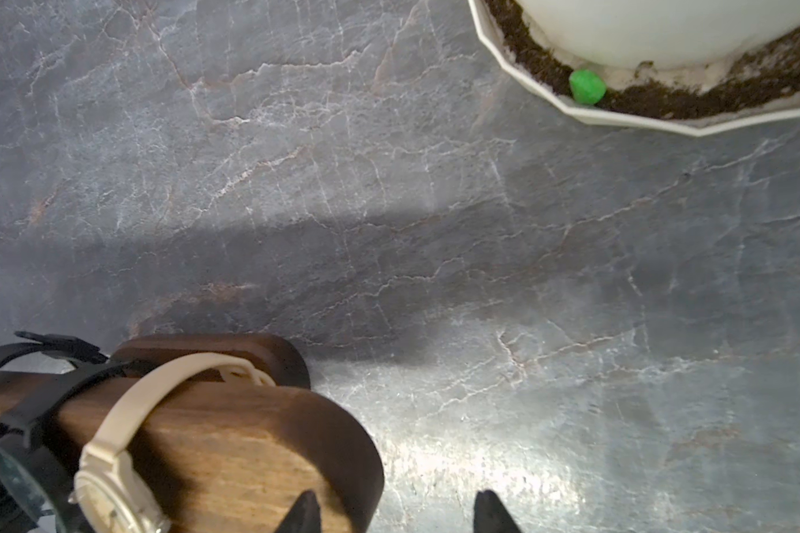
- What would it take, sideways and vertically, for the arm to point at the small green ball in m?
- Right by 0.067 metres, up by 0.088 metres
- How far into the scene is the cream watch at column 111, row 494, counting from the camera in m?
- Approximately 0.108 metres
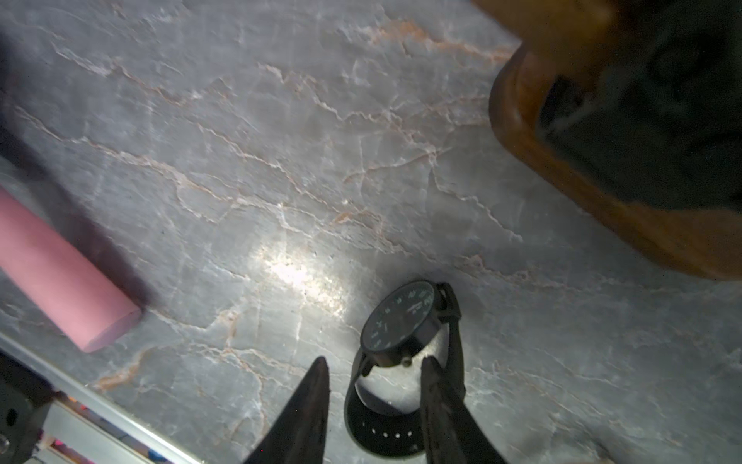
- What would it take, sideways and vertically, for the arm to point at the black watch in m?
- Right by 0.004 metres, down by 0.055 metres
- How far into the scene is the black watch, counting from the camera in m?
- Approximately 0.129 metres
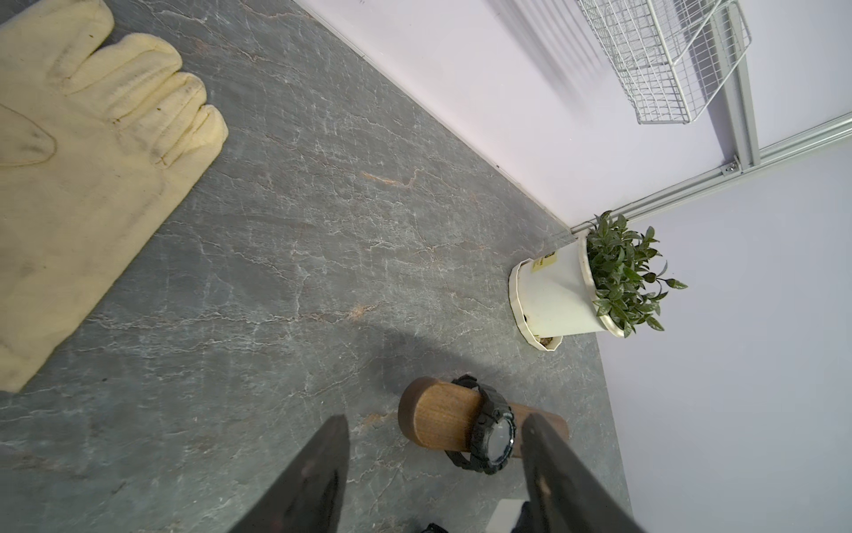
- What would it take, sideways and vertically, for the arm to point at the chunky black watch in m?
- Right by 0.055 metres, down by 0.152 metres
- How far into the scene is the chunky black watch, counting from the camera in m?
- Approximately 0.258 metres
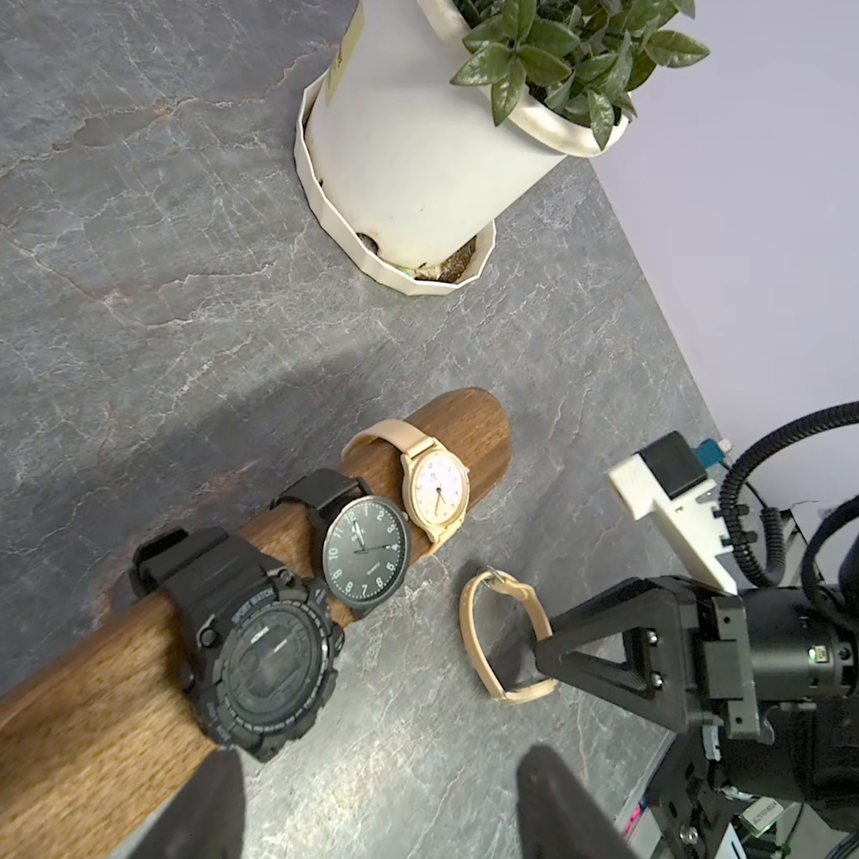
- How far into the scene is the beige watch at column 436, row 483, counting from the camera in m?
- Approximately 0.226 metres
